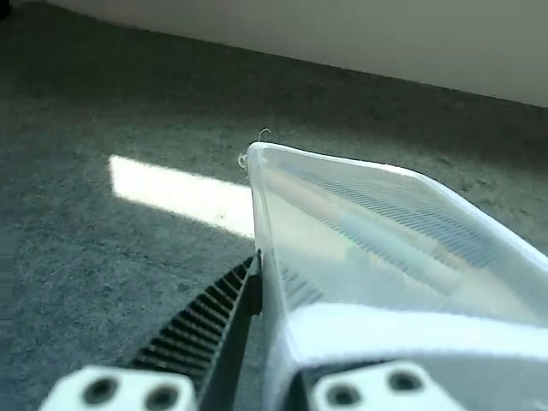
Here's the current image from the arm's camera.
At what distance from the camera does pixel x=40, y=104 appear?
It's 16.7 inches away.

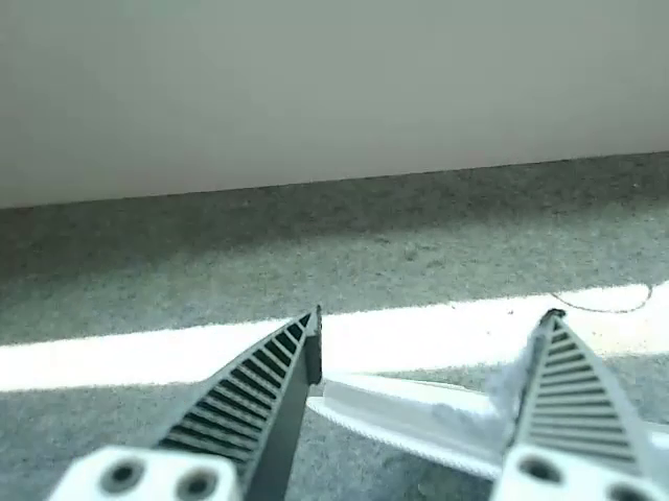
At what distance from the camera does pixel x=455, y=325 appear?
It's 13.8 inches away.

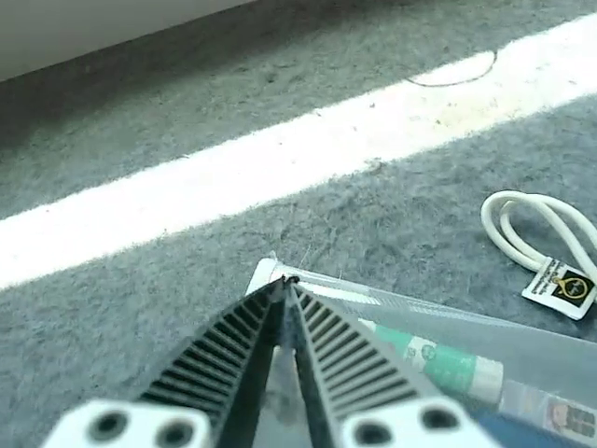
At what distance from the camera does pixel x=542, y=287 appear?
It's 8.8 inches away.

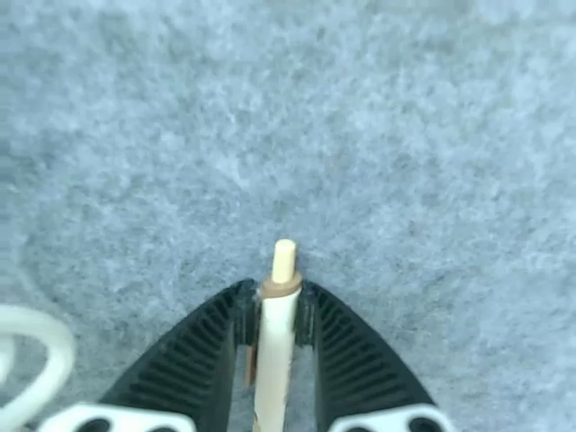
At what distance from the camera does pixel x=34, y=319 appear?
It's 3.0 inches away.

